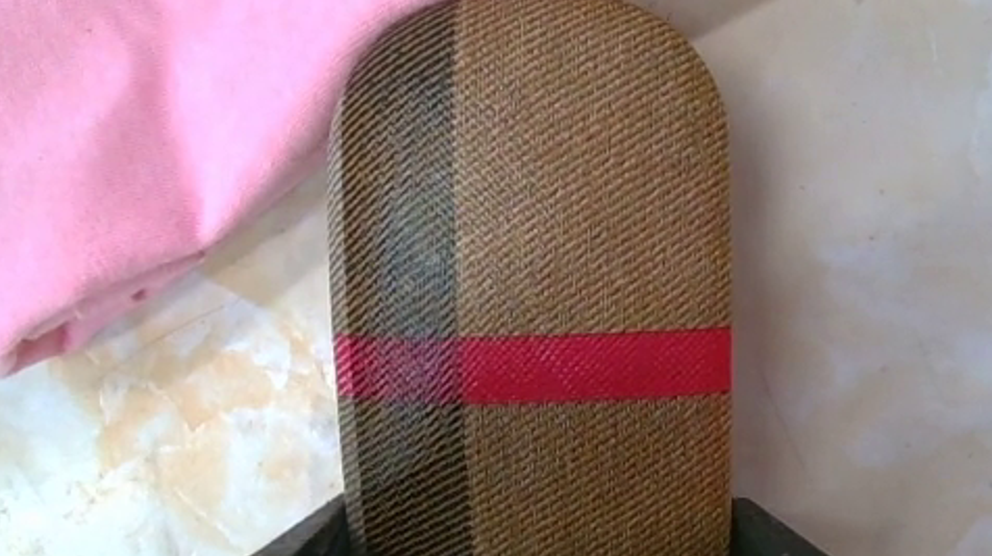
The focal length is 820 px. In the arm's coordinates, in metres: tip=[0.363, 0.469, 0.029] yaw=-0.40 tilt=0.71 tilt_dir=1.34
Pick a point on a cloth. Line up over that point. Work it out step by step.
Cloth: at (128, 63)
Spot straight below the gripper: (550, 513)
Error right in the image ~ -0.069 m
Error up in the image ~ 0.076 m
Image right, in the arm's axes = (cos(yaw), sin(yaw)) = (cos(-0.40), sin(-0.40)) = (0.921, -0.389)
Image up, in the arm's axes = (-sin(yaw), cos(yaw)) = (0.389, 0.921)
Move = error right * image right + error up * image up = -0.069 * (0.921, -0.389) + 0.076 * (0.389, 0.921) = (-0.034, 0.097) m
New position = tip + move = (0.363, 0.469) + (-0.034, 0.097) = (0.329, 0.566) m
Distance to move = sqrt((-0.034)**2 + 0.097**2) = 0.103 m
Lined up already (within 0.02 m)? 0.103 >= 0.02, so no
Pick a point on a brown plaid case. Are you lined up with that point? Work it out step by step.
Brown plaid case: at (532, 146)
Spot straight below the gripper: (550, 513)
Error right in the image ~ 0.002 m
Error up in the image ~ 0.060 m
Image right, in the arm's axes = (cos(yaw), sin(yaw)) = (cos(-0.40), sin(-0.40)) = (0.921, -0.389)
Image up, in the arm's axes = (-sin(yaw), cos(yaw)) = (0.389, 0.921)
Move = error right * image right + error up * image up = 0.002 * (0.921, -0.389) + 0.060 * (0.389, 0.921) = (0.025, 0.054) m
New position = tip + move = (0.363, 0.469) + (0.025, 0.054) = (0.388, 0.523) m
Distance to move = sqrt(0.025**2 + 0.054**2) = 0.060 m
Lined up (within 0.02 m)? 0.060 >= 0.02, so no
